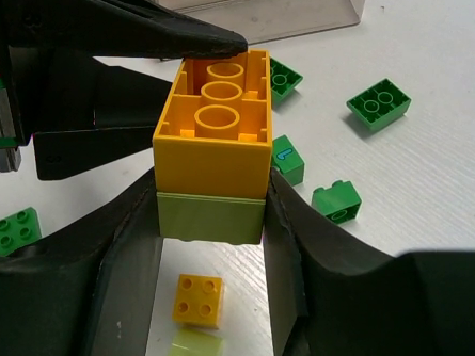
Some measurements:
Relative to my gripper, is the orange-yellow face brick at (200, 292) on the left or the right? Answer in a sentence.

That's left.

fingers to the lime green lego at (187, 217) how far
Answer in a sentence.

It measures 0.023 meters.

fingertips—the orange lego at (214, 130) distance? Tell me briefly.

Looks like 0.036 meters.

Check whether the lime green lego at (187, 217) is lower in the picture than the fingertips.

Yes.

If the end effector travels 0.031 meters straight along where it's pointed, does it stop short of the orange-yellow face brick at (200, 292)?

no

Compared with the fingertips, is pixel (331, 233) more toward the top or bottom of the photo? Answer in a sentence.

Pixel (331, 233) is nearer the bottom of the photo than the fingertips.

